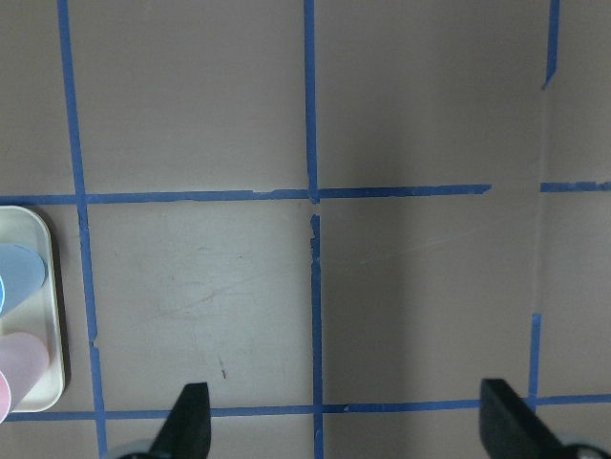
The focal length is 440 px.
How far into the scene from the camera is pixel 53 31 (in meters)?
0.430

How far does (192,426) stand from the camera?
126mm

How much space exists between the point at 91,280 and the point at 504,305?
0.444m

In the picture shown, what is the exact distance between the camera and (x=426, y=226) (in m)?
0.466

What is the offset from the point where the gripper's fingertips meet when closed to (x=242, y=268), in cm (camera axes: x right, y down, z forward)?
(-8.4, -1.7, 30.7)

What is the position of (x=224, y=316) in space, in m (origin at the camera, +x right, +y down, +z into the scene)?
(-0.091, 0.094, 0.475)

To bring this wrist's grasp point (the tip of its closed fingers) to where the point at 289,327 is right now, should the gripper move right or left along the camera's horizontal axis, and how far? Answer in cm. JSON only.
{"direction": "left", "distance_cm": 3.3}

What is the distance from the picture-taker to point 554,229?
469 millimetres

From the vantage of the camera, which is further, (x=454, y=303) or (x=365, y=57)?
(x=454, y=303)

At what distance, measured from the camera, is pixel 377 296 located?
47.6 cm

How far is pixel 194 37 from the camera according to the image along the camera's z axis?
1.425 ft

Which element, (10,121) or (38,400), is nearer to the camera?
(10,121)

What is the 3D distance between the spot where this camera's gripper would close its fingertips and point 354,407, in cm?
36.3

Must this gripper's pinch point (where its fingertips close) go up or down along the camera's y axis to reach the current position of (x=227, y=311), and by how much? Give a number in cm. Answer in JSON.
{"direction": "down", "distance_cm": 3.0}

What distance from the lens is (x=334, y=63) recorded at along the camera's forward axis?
0.441 m

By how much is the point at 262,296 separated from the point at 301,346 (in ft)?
0.230

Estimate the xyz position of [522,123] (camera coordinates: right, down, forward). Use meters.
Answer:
(0.219, -0.108, 0.453)

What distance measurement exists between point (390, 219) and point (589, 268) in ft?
0.734

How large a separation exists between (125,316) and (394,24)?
0.410 metres

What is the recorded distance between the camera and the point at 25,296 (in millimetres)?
430

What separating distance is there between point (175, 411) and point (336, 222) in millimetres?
349

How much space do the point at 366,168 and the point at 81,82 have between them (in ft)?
0.976

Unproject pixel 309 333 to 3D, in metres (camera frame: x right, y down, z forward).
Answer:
(0.000, 0.113, 0.480)

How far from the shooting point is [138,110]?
0.443 m

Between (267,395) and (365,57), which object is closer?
(365,57)
